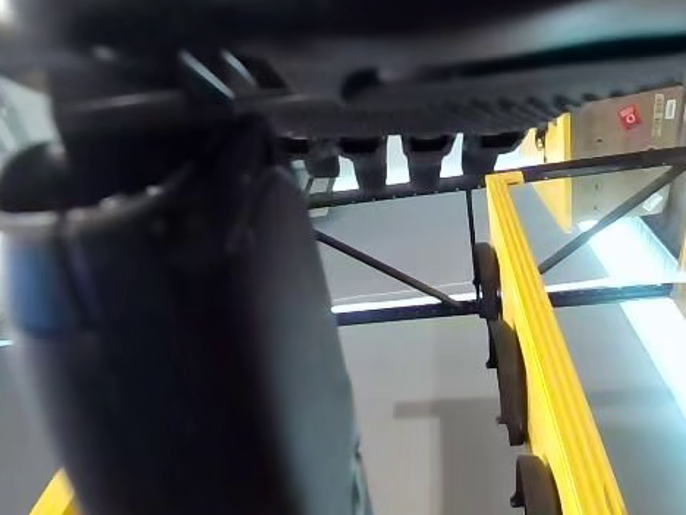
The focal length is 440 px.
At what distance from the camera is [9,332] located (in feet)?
0.16

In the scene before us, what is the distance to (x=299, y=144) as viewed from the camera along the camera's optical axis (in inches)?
4.33

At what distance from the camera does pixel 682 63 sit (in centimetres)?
5.8

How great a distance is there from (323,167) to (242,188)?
89mm

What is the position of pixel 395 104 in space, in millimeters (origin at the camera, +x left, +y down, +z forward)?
(-8, -24, 68)

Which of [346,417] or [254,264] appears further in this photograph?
[346,417]

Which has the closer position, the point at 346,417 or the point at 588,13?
the point at 588,13

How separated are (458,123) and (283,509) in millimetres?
68

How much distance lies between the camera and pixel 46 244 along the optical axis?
4.3cm

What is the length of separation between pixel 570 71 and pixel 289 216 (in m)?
0.04

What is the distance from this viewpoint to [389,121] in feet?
0.25

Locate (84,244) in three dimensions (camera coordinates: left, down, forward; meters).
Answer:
(0.025, -0.001, 0.044)

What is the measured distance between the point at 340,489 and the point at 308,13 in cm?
7.3

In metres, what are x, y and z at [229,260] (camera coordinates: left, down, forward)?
(0.013, 0.000, 0.051)

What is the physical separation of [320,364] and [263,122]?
3.8 cm

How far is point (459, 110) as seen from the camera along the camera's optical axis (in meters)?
0.07

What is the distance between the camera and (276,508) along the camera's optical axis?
0.06 m

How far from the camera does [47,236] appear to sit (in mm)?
43

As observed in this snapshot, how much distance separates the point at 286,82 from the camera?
0.193 feet
